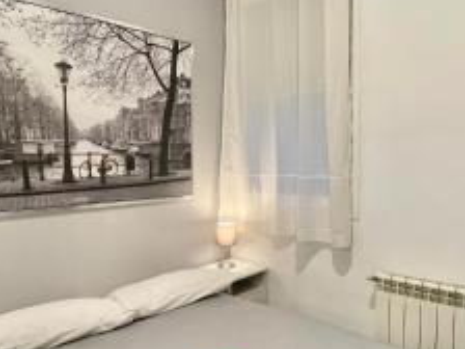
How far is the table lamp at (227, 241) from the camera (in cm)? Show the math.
Opposite edges: (226, 220), (226, 268)
True span ~ 31.3 cm
Span in the image = 268 - 220 = 48 px
Focal length ~ 410 px
Depth = focal length * true span / span in the image = 410 * 31.3 / 48 = 267.4 cm
